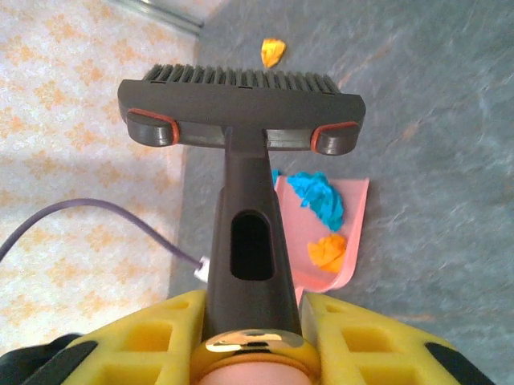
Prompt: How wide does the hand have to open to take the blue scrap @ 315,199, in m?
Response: Approximately 0.037 m

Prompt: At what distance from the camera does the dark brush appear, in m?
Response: Approximately 0.164 m

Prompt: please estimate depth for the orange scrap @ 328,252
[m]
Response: Approximately 0.346 m

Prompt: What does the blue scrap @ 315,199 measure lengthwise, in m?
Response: Approximately 0.080 m

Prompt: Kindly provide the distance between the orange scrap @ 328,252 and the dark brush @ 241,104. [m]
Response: Approximately 0.231 m

